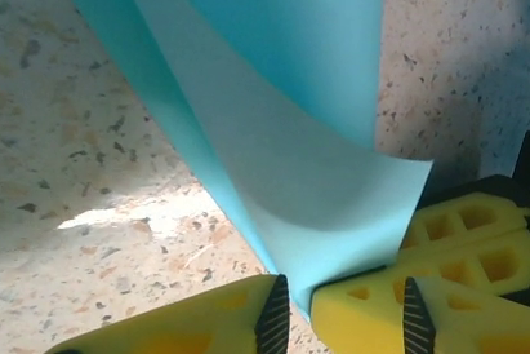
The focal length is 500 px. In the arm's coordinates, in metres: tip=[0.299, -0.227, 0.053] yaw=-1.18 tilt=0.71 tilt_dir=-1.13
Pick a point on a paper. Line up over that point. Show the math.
Paper: at (323, 206)
Going straight down, the gripper lands at: (247, 212)
Error right in the picture ~ 0.017 m
Error up in the picture ~ -0.003 m
Picture right, in the arm's axes = (cos(yaw), sin(yaw)) = (cos(-1.18), sin(-1.18)) = (0.381, -0.925)
Picture up, in the arm's axes = (-sin(yaw), cos(yaw)) = (0.925, 0.381)
Move = error right * picture right + error up * picture up = 0.017 * (0.381, -0.925) + (-0.003) * (0.925, 0.381) = (0.004, -0.017) m
New position = tip + move = (0.299, -0.227) + (0.004, -0.017) = (0.303, -0.244) m
Length of the move = sqrt(0.004**2 + (-0.017)**2) = 0.017 m
Lined up to begin with (within 0.02 m)? 0.017 < 0.02, so yes
